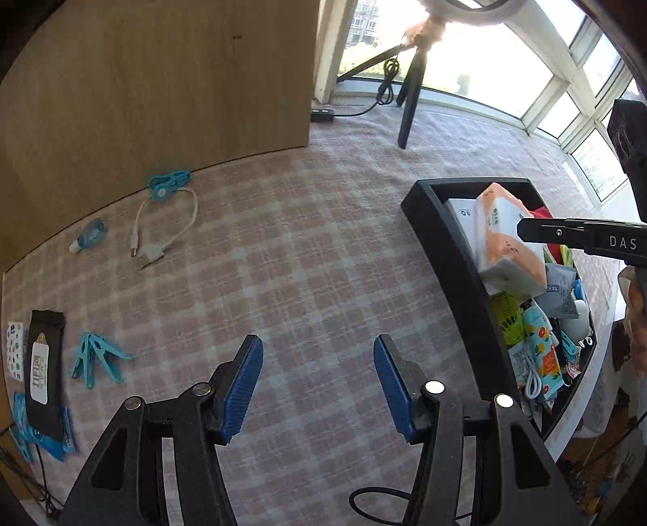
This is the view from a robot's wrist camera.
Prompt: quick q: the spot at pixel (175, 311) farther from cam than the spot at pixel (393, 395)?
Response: yes

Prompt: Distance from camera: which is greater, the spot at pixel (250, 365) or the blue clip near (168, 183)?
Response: blue clip near (168, 183)

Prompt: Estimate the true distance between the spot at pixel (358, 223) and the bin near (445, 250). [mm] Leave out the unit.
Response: 103

